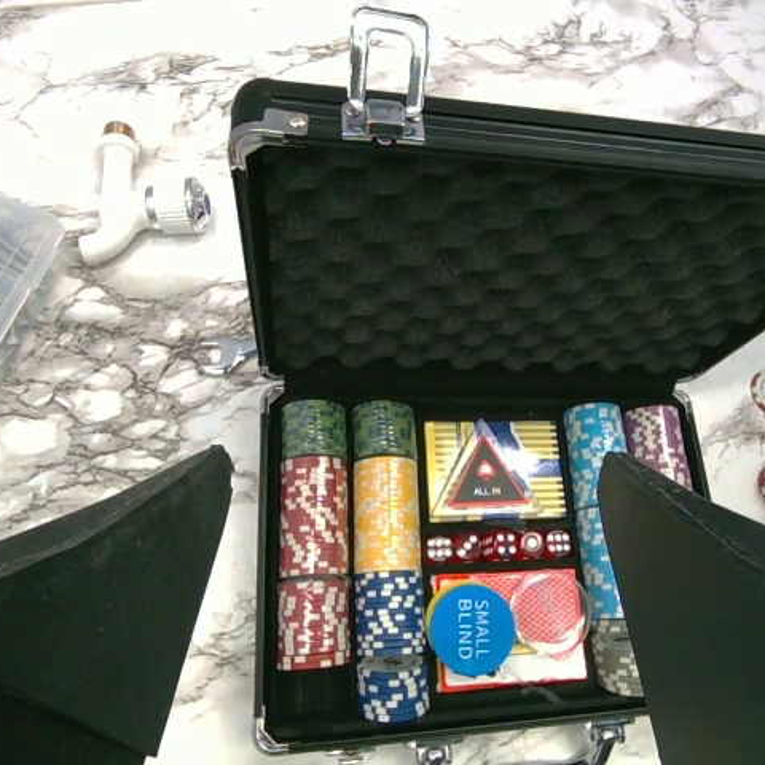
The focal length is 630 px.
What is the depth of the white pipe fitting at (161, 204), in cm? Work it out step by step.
True span ≈ 7.4 cm
Edges: (101, 192), (209, 215)
Span in pixels = sqrt((209 - 101)^2 + (215 - 192)^2) = 110 px
Depth = focal length * true span / span in pixels = 630 * 7.4 / 110 = 42.4 cm
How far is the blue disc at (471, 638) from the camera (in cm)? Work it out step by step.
True span ≈ 5.0 cm
Edges: (471, 584), (471, 676)
Span in pixels = 676 - 584 = 92 px
Depth = focal length * true span / span in pixels = 630 * 5.0 / 92 = 34.2 cm
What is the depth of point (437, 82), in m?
0.55
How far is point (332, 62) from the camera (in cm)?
53.3
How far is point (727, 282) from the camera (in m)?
0.33
